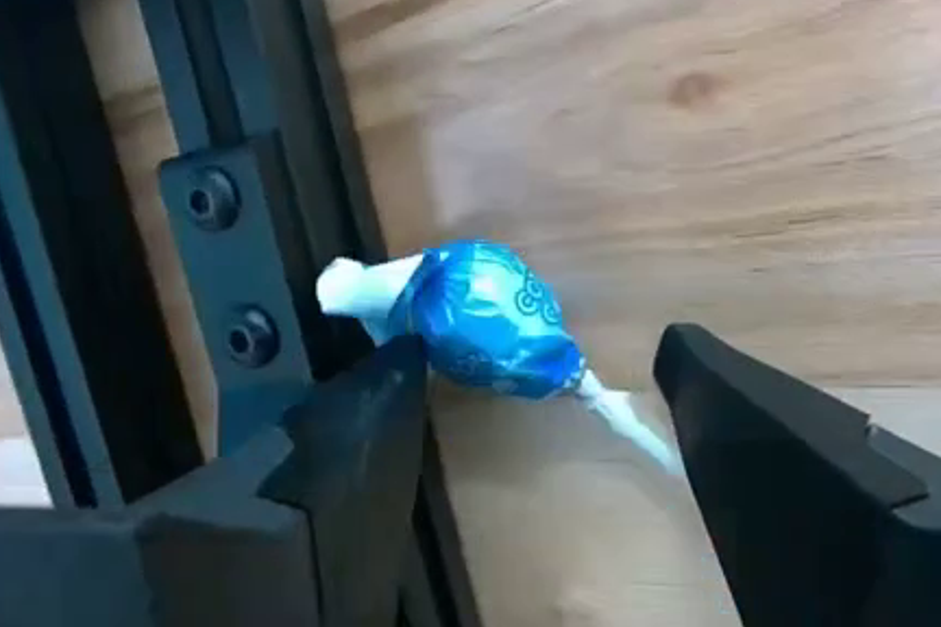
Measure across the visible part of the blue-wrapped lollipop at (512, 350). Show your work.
Real size: about 1.7 cm
Edges: (492, 389), (547, 285)
Size in the image = sqrt((547 - 492)^2 + (389 - 285)^2) = 118 px
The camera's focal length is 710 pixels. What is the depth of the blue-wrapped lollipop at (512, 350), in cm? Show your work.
Depth = focal length * real size / size in the image = 710 * 1.7 / 118 = 10.2 cm
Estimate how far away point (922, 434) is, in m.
0.10
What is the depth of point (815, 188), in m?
0.10
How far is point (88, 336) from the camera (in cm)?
12.4
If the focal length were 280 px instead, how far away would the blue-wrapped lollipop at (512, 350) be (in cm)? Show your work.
Depth = focal length * real size / size in the image = 280 * 1.7 / 118 = 4.0 cm
